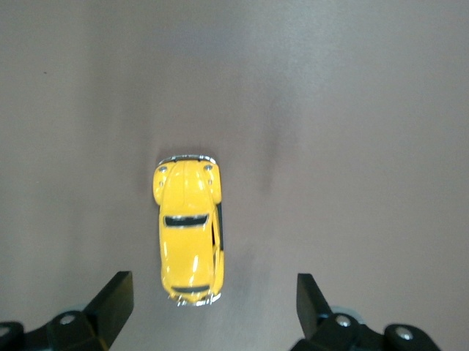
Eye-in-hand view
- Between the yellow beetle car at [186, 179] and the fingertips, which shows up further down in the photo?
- the fingertips
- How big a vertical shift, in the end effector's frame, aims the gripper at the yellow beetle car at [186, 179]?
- up: 5.5 centimeters
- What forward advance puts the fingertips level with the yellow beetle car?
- approx. 2.8 centimeters
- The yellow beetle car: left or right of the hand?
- left
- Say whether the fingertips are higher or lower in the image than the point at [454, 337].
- higher
